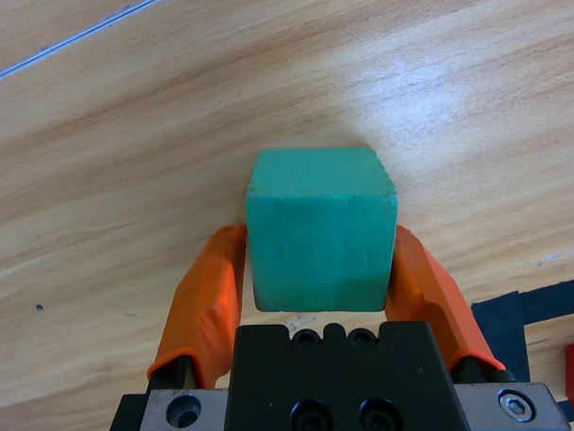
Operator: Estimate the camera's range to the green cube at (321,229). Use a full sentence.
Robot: The estimated depth of the green cube at (321,229) from the camera is 10.0 cm.
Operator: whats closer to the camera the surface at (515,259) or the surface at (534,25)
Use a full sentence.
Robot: From the camera's viewpoint, the closer of the surface at (515,259) and the surface at (534,25) is the surface at (534,25).
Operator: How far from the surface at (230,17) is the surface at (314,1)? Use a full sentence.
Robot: In the real scene, the surface at (314,1) and the surface at (230,17) are separated by 2.6 cm, point to point.
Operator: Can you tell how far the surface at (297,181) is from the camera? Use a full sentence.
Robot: The distance from the camera to the surface at (297,181) is 10.3 cm.
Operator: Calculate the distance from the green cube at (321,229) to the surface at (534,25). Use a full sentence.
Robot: The distance separating the green cube at (321,229) and the surface at (534,25) is roughly 9.1 cm.
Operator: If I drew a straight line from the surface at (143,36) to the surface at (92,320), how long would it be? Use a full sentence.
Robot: The surface at (143,36) and the surface at (92,320) are 13.1 cm apart.
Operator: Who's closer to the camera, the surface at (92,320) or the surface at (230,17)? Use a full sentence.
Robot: The nearer to the camera, of the surface at (92,320) and the surface at (230,17), is the surface at (230,17).
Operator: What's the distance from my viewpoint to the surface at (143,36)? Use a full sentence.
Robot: The surface at (143,36) is at a depth of 11.7 cm.
